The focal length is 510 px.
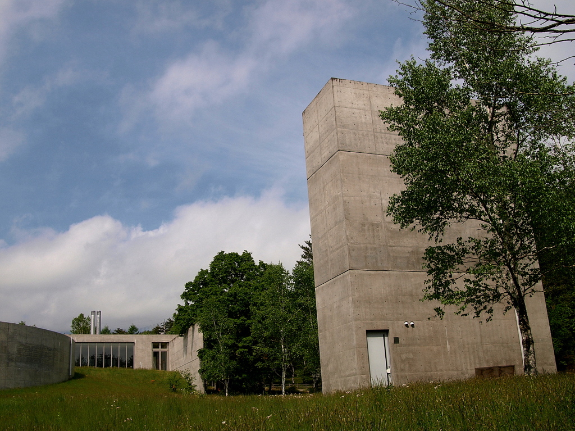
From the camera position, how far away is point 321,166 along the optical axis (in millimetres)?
22141

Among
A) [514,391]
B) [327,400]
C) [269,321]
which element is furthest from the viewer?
[269,321]

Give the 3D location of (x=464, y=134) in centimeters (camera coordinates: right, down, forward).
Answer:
(535, -245, 1538)

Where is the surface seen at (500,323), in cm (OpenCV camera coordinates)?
(860, 439, 2055)

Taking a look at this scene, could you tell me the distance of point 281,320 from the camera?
3456cm

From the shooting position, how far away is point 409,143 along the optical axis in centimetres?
1678

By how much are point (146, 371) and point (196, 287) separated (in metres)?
13.7

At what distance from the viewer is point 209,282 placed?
43.6 m

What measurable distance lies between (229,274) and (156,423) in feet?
115

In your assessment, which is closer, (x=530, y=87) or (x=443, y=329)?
(x=530, y=87)

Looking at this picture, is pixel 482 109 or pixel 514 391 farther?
pixel 482 109

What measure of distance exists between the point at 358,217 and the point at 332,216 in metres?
1.19

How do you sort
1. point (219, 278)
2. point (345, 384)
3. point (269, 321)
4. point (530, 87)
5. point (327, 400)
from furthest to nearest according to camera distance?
point (219, 278)
point (269, 321)
point (345, 384)
point (530, 87)
point (327, 400)

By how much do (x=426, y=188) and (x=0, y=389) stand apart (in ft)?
94.4

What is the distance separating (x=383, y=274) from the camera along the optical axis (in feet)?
64.7

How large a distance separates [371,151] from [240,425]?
15.3 m

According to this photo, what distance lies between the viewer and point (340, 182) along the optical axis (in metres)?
20.4

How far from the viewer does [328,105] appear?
21859 mm

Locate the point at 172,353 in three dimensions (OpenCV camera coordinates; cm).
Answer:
(-1318, 1577, 5797)

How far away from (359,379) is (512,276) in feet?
21.5

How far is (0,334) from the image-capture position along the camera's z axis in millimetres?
31719

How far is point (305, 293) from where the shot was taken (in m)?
37.8

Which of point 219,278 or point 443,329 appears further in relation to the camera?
point 219,278
